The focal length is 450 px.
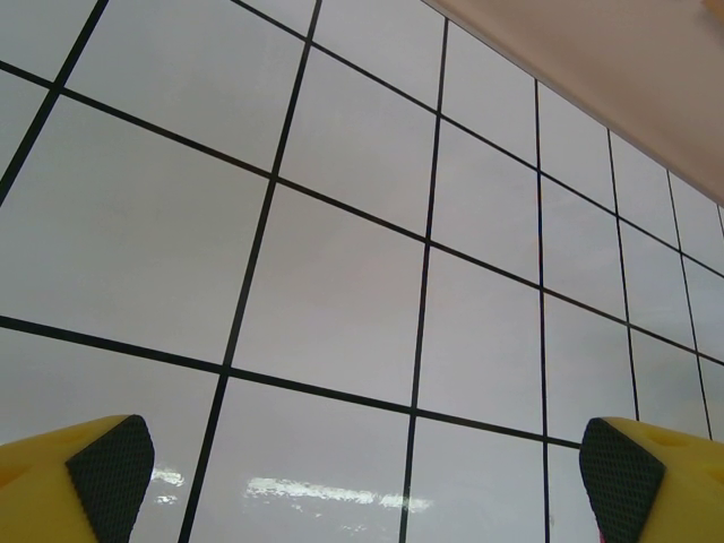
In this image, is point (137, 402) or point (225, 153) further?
point (225, 153)

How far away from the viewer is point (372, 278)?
0.244 m

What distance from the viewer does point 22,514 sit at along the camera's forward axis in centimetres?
6.1

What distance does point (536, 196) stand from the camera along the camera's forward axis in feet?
1.116

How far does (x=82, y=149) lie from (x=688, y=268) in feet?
1.646

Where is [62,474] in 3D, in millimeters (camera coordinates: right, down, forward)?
(-46, 31, 69)

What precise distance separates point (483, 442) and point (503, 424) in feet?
0.065

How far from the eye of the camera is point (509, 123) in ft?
1.146

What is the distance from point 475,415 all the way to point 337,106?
0.197m

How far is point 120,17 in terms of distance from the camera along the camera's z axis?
8.44 inches

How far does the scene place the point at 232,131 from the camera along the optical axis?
0.227 m

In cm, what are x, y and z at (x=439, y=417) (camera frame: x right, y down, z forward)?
(4.3, 7.7, 24.0)

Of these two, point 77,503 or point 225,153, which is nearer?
point 77,503

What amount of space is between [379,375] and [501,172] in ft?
0.607

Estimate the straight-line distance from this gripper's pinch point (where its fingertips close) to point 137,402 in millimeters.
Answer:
119

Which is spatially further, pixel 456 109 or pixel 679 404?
pixel 679 404

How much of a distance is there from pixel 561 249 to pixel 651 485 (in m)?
0.289

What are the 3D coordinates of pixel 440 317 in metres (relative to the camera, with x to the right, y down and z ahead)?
(0.047, 0.025, 0.260)

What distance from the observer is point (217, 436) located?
7.23 inches

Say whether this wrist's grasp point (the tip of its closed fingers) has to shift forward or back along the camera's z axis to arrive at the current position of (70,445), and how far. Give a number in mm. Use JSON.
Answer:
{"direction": "back", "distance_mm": 17}

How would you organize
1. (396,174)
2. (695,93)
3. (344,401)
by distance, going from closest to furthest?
(344,401) → (396,174) → (695,93)

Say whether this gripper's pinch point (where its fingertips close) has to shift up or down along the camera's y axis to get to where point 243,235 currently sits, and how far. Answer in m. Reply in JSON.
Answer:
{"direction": "up", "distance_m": 0.053}

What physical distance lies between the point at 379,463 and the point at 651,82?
1.415ft

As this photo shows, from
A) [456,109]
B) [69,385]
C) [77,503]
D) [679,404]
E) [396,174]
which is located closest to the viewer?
[77,503]

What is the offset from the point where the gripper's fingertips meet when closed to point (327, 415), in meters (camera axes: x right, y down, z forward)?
(-0.017, 0.032, 0.116)

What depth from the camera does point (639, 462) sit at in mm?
76

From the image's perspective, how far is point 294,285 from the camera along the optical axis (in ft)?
0.721
